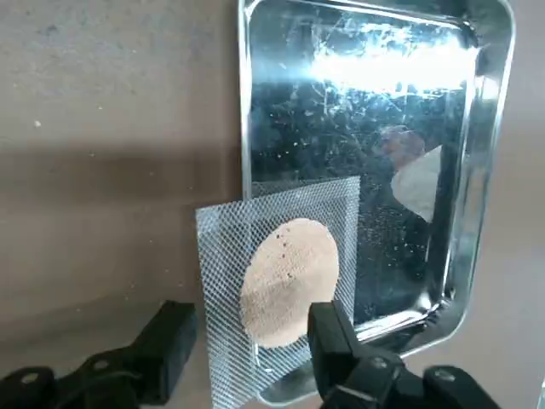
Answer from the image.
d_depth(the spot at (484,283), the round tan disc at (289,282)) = 12 cm
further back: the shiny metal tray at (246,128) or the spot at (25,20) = the shiny metal tray at (246,128)
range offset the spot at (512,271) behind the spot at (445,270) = 5 cm
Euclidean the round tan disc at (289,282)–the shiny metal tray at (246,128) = 9 cm
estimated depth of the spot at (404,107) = 23 cm
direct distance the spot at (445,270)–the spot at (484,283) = 7 cm
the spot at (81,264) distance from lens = 17 cm
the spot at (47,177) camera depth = 15 cm
